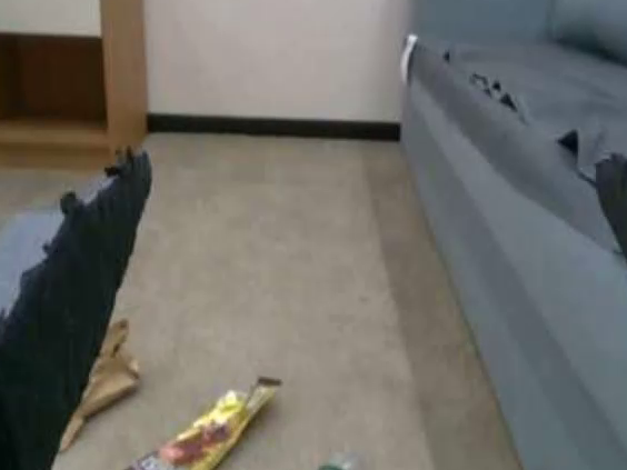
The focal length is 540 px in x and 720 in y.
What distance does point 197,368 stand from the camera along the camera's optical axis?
2.770 feet

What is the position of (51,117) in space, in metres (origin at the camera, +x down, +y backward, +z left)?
(-0.266, -1.622, 0.782)

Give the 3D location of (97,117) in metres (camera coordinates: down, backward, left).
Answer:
(-0.271, -1.651, 0.657)

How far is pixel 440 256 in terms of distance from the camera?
3.566ft

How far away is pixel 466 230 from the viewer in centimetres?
86.6

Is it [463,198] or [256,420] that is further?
[463,198]

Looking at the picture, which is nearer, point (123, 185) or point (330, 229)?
point (123, 185)

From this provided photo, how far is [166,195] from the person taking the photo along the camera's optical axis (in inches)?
53.61

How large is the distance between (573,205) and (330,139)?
1.28 meters

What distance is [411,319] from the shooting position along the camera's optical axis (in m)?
0.96

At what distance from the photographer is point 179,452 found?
694mm

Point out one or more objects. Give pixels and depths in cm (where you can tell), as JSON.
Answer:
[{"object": "scrap", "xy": [100, 381]}, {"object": "snack wrapper", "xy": [199, 446], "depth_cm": 70.4}]

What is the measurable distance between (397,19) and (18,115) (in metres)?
1.18

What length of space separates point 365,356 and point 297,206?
0.52 metres

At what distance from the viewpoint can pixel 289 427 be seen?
754 millimetres

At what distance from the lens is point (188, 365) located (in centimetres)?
84.8

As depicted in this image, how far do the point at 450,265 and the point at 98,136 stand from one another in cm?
99.9

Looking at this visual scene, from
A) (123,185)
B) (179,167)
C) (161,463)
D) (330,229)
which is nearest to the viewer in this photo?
(123,185)
